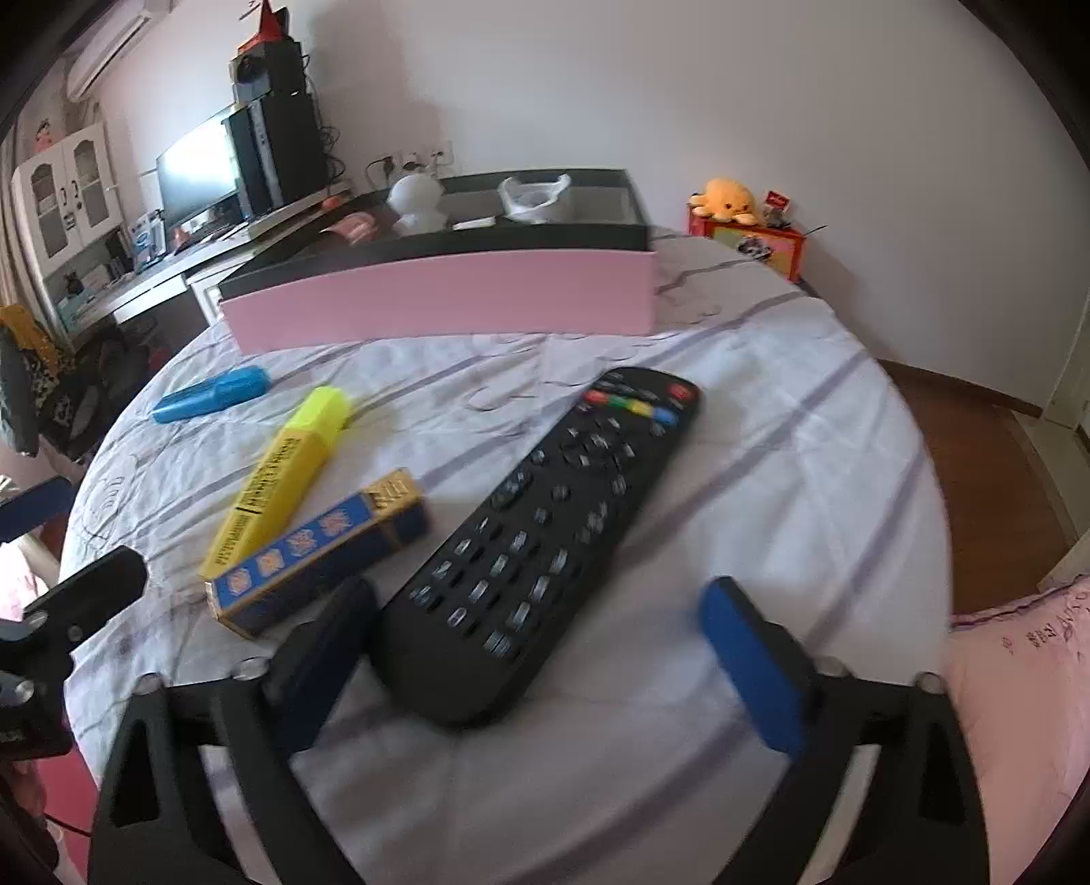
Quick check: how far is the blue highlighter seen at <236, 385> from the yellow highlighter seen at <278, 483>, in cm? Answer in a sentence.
The vector from the blue highlighter seen at <236, 385> to the yellow highlighter seen at <278, 483> has a length of 10 cm.

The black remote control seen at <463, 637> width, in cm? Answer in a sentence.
The true width of the black remote control seen at <463, 637> is 4 cm.

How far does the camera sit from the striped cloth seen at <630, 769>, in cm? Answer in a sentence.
Relative to the camera, the striped cloth seen at <630, 769> sits at a depth of 8 cm.

